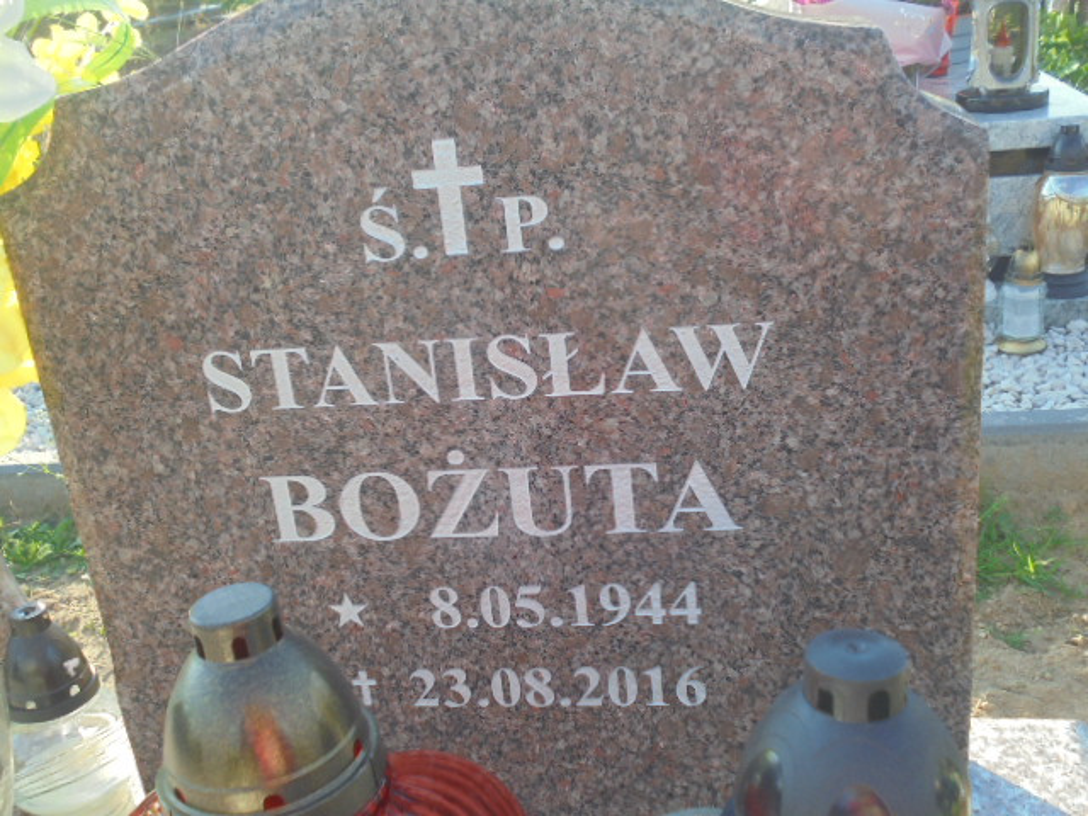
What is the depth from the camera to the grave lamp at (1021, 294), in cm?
192.3
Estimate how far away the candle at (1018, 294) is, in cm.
192.3
